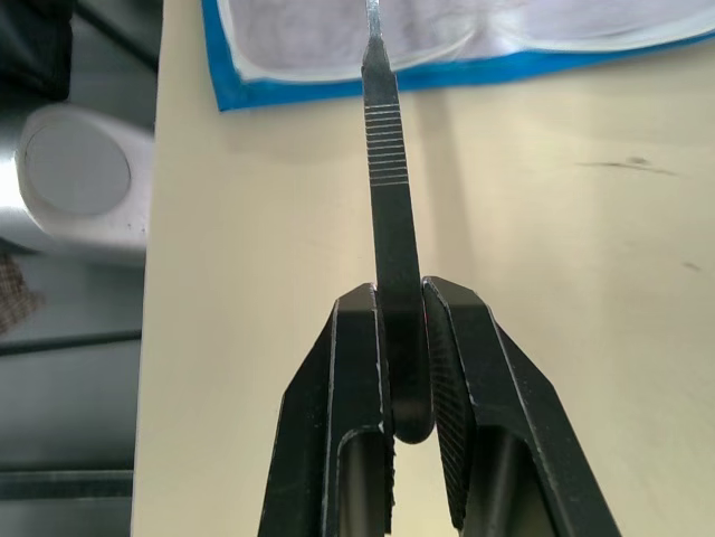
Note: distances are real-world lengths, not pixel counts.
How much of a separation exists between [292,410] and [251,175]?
0.097 metres

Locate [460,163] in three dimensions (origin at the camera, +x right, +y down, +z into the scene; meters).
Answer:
(0.033, -0.033, 0.145)

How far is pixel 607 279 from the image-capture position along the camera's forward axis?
0.474ft

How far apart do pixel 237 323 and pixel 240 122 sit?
0.065m

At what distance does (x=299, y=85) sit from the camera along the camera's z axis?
0.138 metres

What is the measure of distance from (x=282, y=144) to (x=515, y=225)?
0.081 meters

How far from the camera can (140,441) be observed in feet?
0.440

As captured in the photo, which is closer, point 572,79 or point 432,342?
point 432,342

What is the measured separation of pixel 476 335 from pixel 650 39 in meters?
0.132

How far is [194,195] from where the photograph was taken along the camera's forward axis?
0.141 meters

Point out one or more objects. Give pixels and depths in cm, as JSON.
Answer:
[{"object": "slim ridged metal handle", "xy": [384, 144], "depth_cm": 11.4}]

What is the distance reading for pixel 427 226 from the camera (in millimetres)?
143

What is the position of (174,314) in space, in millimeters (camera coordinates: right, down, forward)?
(-59, 16, 139)

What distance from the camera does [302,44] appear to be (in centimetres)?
13.8

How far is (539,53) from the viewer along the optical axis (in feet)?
0.464

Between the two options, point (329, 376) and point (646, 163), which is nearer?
point (329, 376)

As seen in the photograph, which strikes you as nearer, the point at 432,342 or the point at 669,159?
the point at 432,342

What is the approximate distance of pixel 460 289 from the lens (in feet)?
0.284
